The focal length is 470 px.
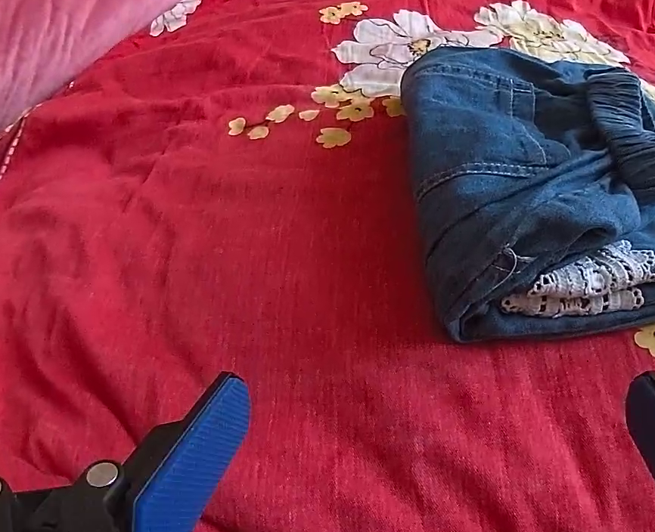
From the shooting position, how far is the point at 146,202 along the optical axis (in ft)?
0.897

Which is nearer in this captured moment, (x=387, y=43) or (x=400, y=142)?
(x=400, y=142)

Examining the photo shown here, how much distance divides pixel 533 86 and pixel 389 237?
13.6 cm

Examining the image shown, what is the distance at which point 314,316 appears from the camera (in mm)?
204

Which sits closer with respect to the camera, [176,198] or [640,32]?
[176,198]

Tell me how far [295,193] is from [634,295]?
18.4 cm

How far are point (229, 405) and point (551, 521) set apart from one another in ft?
0.396

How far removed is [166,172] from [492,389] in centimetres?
23.9

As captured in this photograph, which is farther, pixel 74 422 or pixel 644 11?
pixel 644 11

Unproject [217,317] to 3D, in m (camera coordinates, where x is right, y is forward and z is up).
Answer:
(-0.051, 0.209, -0.023)

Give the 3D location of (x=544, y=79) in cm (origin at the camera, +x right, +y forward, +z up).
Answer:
(13.0, 24.8, 11.6)

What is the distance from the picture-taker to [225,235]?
24.3 centimetres

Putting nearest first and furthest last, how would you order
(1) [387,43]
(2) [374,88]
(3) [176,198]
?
1. (3) [176,198]
2. (2) [374,88]
3. (1) [387,43]

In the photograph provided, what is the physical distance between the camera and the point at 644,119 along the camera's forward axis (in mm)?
217

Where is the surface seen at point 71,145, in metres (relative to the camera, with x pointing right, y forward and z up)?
(-0.224, 0.345, 0.097)

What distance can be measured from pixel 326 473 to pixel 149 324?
0.353ft

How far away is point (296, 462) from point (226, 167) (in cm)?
19.1

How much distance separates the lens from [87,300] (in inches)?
8.55

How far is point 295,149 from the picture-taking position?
29.3 cm

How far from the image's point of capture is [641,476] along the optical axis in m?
0.138

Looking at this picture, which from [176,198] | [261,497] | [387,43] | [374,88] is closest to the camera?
[261,497]

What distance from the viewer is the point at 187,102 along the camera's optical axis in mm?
338

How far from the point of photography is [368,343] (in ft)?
0.628
